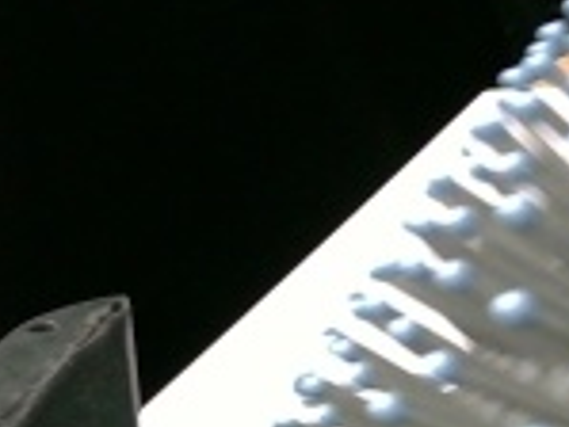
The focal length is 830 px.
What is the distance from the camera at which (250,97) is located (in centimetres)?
139.9

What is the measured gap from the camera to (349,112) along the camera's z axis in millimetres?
1498

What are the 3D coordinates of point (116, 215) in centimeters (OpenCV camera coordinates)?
(-24.6, 0.6, 129.3)

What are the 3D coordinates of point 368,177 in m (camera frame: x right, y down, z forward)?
(0.158, -0.065, 1.532)

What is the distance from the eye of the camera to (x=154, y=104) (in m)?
1.321

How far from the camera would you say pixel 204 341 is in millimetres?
1374

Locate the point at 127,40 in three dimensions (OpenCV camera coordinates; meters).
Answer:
(-0.225, -0.254, 1.294)

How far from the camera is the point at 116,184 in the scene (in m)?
1.291

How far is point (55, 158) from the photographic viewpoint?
124.5 centimetres

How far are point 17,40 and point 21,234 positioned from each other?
0.874ft

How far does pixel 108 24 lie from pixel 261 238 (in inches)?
16.11

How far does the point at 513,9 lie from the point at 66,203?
2.778 feet

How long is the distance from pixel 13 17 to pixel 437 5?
0.741 meters

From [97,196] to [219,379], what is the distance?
0.838 m

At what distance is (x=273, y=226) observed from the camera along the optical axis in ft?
4.702

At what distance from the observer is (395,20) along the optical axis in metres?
1.514

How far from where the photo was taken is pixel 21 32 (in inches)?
47.78
